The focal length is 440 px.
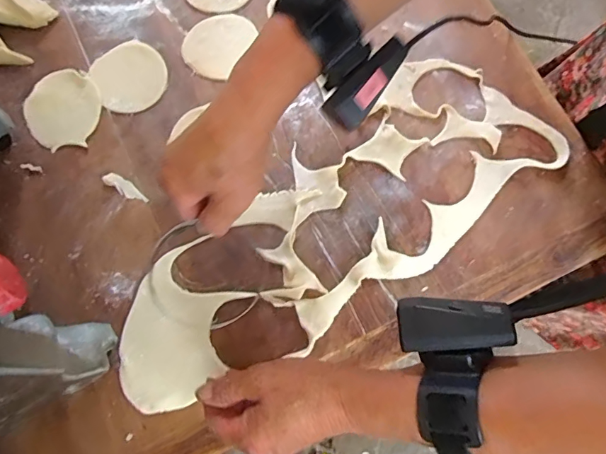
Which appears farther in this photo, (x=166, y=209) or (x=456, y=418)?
(x=166, y=209)

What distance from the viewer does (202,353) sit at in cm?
40.7

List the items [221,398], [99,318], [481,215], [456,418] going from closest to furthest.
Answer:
[456,418] < [221,398] < [99,318] < [481,215]

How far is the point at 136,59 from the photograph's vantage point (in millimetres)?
477

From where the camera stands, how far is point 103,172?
17.69 inches

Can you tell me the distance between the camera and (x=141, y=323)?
411mm

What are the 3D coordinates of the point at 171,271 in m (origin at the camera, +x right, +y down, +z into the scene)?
(-0.127, 0.043, 0.423)

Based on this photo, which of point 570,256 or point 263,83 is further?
point 570,256

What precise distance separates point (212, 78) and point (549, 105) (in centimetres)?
37.7

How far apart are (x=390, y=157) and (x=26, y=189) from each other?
0.37 m

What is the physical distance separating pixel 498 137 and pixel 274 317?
0.991 feet

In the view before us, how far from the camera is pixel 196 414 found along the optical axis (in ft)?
1.30

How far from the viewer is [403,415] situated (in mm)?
277

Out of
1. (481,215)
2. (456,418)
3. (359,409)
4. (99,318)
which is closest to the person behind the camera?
(456,418)

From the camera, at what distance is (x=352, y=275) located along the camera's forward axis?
1.401 ft

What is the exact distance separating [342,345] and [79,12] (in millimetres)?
465

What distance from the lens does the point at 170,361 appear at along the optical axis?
0.40m

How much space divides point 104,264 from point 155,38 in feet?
0.84

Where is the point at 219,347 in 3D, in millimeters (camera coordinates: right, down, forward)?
(-78, 112, 408)

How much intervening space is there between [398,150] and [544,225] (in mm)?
167

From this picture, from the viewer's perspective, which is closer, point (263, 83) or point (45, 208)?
point (263, 83)

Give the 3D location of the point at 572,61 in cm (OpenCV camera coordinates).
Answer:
(32.8, -20.2, 53.6)

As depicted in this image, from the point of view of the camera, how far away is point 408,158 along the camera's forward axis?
1.522 ft
